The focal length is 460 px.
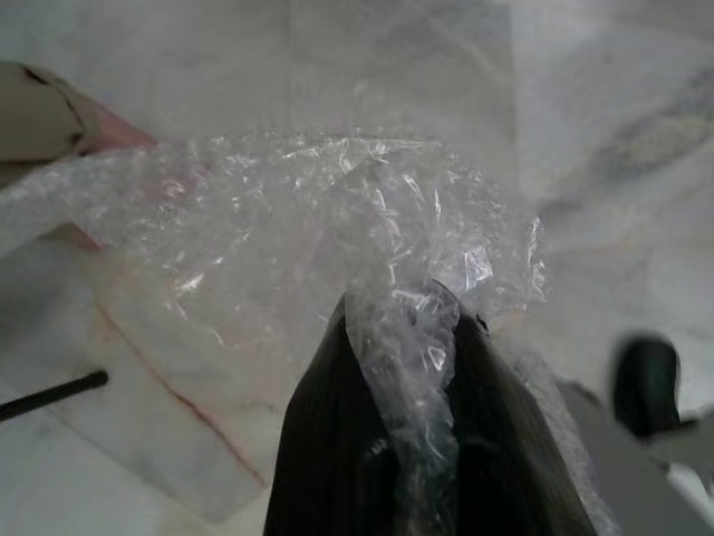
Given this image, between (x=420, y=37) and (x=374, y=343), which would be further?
(x=420, y=37)

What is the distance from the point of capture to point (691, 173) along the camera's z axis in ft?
2.095

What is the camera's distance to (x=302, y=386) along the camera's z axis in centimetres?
6.7

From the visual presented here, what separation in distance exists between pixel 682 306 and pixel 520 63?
419 millimetres

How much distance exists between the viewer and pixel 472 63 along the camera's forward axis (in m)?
0.686

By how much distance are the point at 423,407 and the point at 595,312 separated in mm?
659

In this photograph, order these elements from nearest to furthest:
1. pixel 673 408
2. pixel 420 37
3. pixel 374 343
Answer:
1. pixel 374 343
2. pixel 673 408
3. pixel 420 37

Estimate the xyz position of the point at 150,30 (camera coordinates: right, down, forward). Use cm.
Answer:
(-39.4, -44.2, 85.1)

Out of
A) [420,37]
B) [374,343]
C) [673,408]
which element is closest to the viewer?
[374,343]

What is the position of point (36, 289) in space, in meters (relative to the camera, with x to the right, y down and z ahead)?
(-0.612, 0.046, 0.856)

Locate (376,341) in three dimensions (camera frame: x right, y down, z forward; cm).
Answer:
(0.2, 1.1, 6.6)

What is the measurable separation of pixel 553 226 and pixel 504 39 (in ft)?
0.963

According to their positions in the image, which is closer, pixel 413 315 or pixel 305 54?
pixel 413 315

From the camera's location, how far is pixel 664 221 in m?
0.639

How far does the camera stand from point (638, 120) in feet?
2.136

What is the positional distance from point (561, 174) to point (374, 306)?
66.6 centimetres

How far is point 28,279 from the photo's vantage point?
2.832 ft

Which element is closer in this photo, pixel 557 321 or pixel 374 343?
pixel 374 343

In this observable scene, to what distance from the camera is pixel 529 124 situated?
2.188ft

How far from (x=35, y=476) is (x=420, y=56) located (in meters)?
0.977

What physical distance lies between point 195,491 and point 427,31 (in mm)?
796

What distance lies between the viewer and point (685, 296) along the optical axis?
0.628 meters

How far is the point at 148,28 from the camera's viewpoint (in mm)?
852
